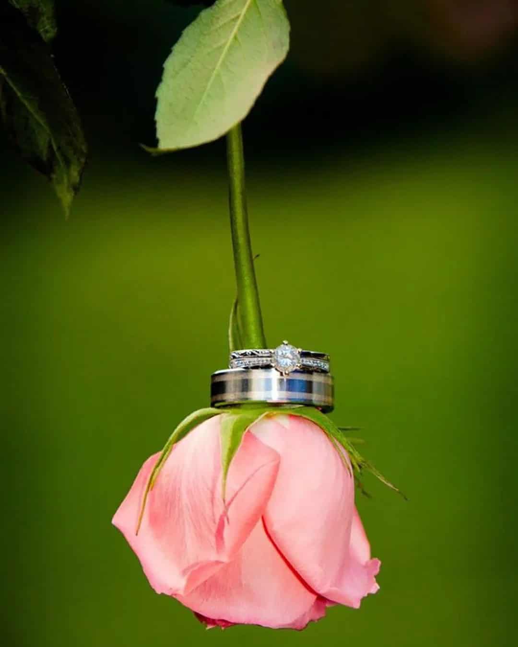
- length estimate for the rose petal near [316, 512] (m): 0.03
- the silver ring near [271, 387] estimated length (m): 0.02
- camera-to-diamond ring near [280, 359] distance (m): 0.25
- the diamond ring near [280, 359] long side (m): 0.02
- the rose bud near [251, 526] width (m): 0.04
